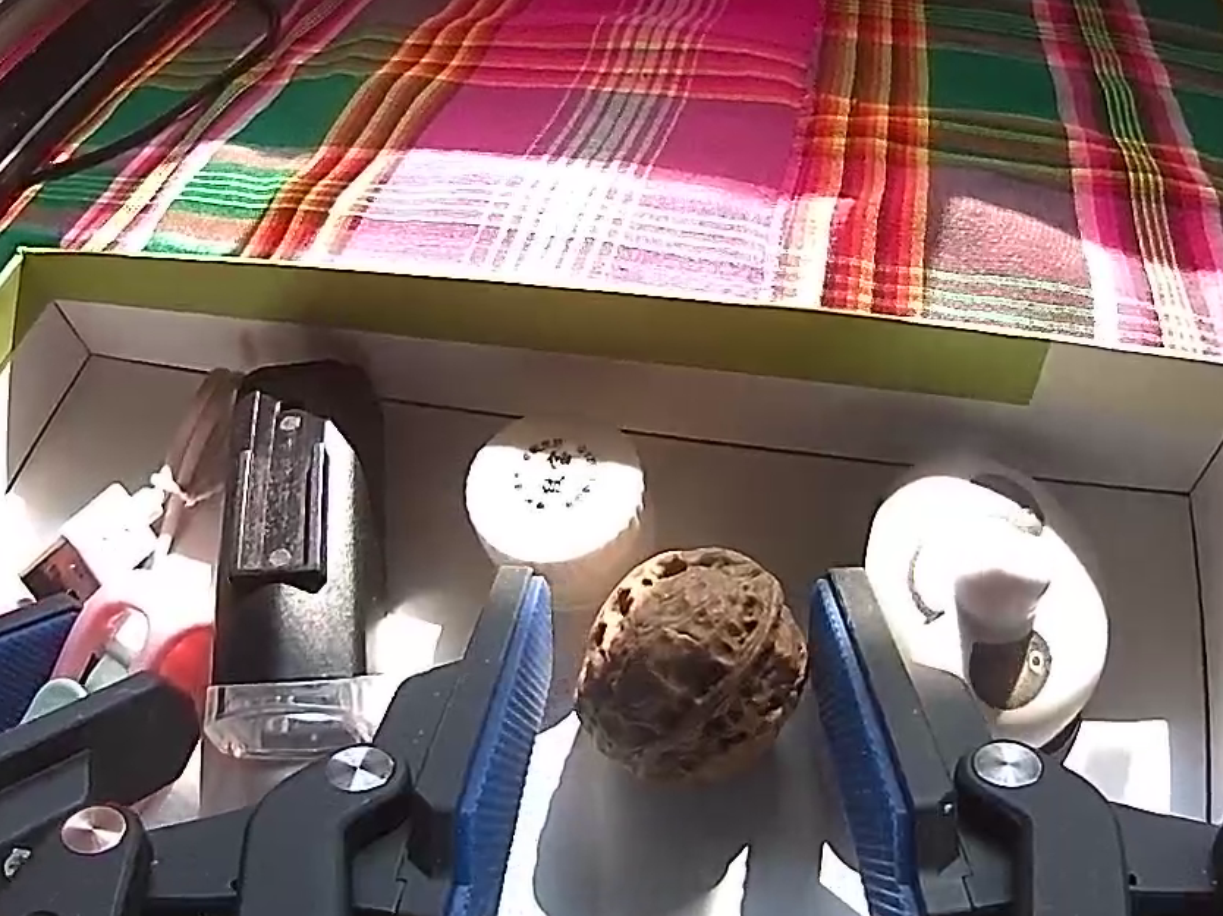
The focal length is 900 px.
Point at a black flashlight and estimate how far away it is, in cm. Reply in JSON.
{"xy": [296, 548], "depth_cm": 12.4}
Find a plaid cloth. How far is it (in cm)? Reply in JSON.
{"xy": [618, 123], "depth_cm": 22.4}
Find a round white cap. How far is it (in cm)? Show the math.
Position in the image: (555, 485)
Edges: (465, 488), (643, 502)
Size in pixels = sqrt((643 - 465)^2 + (502 - 488)^2) = 179 px
True size ≈ 2.7 cm
Depth = focal length * true size / size in pixels = 900 * 2.7 / 179 = 13.6 cm
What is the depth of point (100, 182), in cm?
23.8
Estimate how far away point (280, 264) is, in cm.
14.5
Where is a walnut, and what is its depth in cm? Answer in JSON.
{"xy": [688, 661], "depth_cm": 10.5}
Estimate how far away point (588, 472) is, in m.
0.13
